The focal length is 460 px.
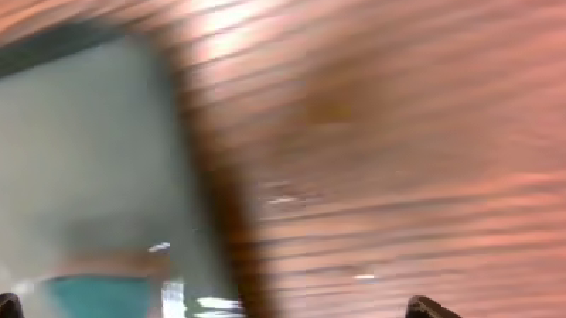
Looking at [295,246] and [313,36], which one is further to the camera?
[295,246]

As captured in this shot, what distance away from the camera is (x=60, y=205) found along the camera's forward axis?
0.217 meters

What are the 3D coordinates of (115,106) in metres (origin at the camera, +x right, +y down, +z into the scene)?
(-0.077, -0.024, 0.202)

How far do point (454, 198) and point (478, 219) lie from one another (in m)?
0.015

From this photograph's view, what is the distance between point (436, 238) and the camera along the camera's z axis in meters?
0.220

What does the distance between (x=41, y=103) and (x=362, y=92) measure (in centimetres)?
14.6

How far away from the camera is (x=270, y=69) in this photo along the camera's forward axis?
0.199 m

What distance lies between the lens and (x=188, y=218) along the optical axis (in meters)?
0.218

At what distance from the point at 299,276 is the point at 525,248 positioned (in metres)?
0.100

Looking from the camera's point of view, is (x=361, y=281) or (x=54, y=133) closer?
(x=54, y=133)

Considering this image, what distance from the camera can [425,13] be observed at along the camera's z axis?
19.2 centimetres

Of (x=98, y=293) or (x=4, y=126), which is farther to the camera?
(x=98, y=293)

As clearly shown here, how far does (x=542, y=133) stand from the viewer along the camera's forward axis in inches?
8.09

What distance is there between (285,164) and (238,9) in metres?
0.071

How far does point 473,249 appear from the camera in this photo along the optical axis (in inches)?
8.71

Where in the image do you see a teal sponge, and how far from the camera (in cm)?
(102, 310), 23.5 cm

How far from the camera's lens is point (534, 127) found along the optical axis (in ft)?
0.672

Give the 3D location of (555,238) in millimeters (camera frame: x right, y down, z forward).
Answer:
(116, 34, 219)
